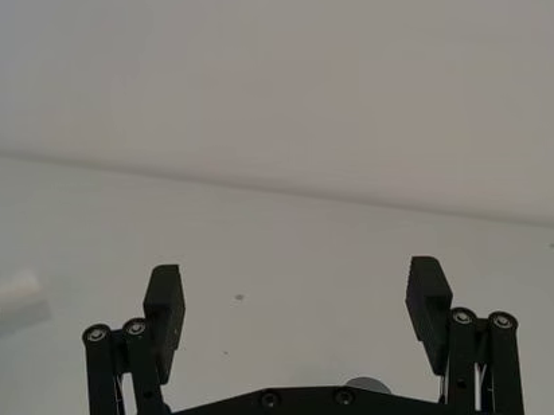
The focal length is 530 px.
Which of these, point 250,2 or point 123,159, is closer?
point 250,2

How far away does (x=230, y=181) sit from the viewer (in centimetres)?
49.9

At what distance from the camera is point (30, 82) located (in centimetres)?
48.5

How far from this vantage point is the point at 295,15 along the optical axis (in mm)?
403

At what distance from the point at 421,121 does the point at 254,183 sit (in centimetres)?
16.0

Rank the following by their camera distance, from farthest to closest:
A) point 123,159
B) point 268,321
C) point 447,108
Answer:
1. point 123,159
2. point 447,108
3. point 268,321

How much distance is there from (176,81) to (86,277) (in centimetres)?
18.5

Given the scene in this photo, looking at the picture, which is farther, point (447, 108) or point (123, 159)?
point (123, 159)

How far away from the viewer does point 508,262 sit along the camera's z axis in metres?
0.409

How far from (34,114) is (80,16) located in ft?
0.378

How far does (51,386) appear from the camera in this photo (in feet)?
0.967

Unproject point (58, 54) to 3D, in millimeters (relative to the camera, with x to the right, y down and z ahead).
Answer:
(-193, -136, 464)

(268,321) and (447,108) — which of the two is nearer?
(268,321)

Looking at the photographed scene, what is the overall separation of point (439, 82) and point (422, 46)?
1.23 inches

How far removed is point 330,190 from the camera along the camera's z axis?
18.93 inches

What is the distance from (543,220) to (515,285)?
10.0cm

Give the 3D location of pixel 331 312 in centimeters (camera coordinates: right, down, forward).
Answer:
(3.6, 7.0, 35.4)

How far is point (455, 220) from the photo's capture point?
455 millimetres

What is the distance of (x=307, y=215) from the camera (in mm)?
450

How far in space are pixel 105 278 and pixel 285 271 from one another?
12.8 centimetres

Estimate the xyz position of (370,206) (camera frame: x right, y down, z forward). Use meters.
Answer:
(0.082, -0.001, 0.467)

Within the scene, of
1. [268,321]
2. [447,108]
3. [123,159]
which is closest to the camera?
[268,321]

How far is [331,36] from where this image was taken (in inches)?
16.00
